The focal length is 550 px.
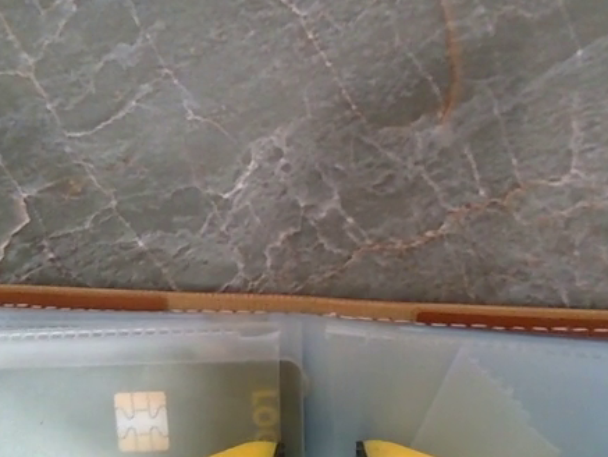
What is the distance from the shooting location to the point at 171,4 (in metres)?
0.089

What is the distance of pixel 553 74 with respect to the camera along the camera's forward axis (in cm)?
8.0

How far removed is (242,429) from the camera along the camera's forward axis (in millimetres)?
92

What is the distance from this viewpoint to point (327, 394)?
0.295 feet

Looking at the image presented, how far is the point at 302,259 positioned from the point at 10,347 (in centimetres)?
5.7

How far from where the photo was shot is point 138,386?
94 millimetres

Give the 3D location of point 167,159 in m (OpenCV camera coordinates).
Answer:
(-0.023, -0.012, 0.094)

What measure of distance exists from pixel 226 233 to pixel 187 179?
0.011 m

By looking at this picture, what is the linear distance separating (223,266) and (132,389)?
0.087 ft

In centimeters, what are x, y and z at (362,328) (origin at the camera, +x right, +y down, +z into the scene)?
(1.0, 1.6, 8.8)

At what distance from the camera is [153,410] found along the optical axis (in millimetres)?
94

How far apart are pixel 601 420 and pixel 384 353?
0.036 meters

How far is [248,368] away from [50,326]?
3.8cm

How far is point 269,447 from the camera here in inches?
3.27

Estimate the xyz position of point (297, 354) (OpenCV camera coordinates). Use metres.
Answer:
(-0.001, 0.021, 0.090)

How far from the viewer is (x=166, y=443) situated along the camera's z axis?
0.309ft

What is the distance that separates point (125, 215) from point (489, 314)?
2.55 inches

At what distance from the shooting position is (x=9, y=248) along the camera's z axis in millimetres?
104
